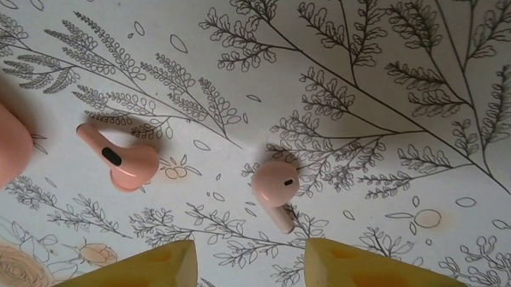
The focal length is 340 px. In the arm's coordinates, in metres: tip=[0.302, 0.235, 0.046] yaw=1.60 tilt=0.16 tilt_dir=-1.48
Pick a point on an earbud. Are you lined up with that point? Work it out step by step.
Earbud: pixel (275, 182)
Where the gripper would land: (261, 194)
Error right in the image ≈ 0.004 m
Error up in the image ≈ 0.004 m
Image right, in the arm's axes = (cos(yaw), sin(yaw)) = (cos(1.60), sin(1.60)) = (-0.029, 1.000)
Image up, in the arm's axes = (-sin(yaw), cos(yaw)) = (-1.000, -0.029)
Move = error right * image right + error up * image up = 0.004 * (-0.029, 1.000) + 0.004 * (-1.000, -0.029) = (-0.004, 0.004) m
New position = tip + move = (0.302, 0.235) + (-0.004, 0.004) = (0.298, 0.239) m
Distance to move = sqrt((-0.004)^2 + 0.004^2) = 0.006 m
Lined up (within 0.02 m)? 0.006 < 0.02, so yes
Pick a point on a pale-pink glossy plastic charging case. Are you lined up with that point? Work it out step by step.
Pale-pink glossy plastic charging case: pixel (1, 141)
Where the gripper would land: (261, 194)
Error right in the image ≈ -0.090 m
Error up in the image ≈ 0.019 m
Image right, in the arm's axes = (cos(yaw), sin(yaw)) = (cos(1.60), sin(1.60)) = (-0.029, 1.000)
Image up, in the arm's axes = (-sin(yaw), cos(yaw)) = (-1.000, -0.029)
Move = error right * image right + error up * image up = -0.090 * (-0.029, 1.000) + 0.019 * (-1.000, -0.029) = (-0.016, -0.091) m
New position = tip + move = (0.302, 0.235) + (-0.016, -0.091) = (0.286, 0.144) m
Distance to move = sqrt((-0.016)^2 + (-0.091)^2) = 0.092 m
Lined up (within 0.02 m)? 0.092 >= 0.02, so no
